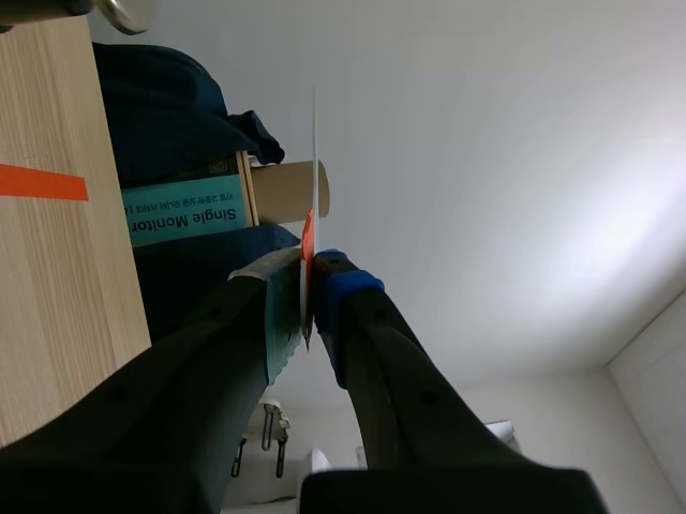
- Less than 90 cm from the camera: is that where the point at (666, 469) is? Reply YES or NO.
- NO
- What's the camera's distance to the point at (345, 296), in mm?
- 101 mm
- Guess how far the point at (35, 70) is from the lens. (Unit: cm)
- 30.0 cm
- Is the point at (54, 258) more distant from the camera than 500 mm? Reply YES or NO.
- NO
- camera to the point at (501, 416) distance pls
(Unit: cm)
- 228.6 cm
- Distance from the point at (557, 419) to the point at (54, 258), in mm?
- 2526 mm
